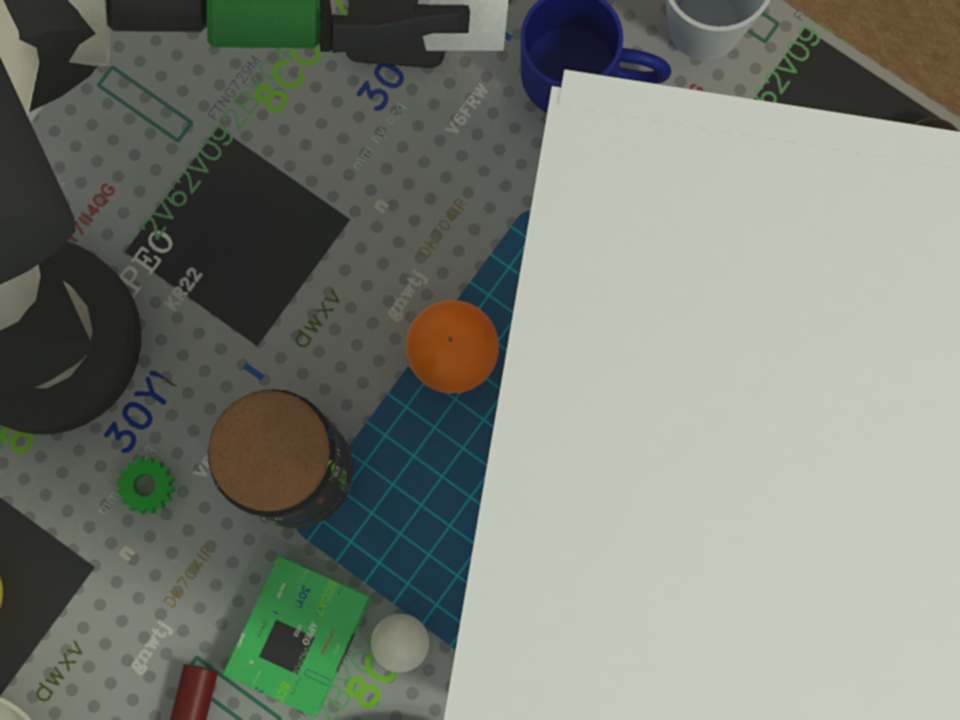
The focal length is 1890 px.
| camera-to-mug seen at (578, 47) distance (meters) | 1.38 |
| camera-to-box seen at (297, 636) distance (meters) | 1.30 |
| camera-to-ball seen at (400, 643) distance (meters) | 1.28 |
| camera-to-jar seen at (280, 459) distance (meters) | 1.19 |
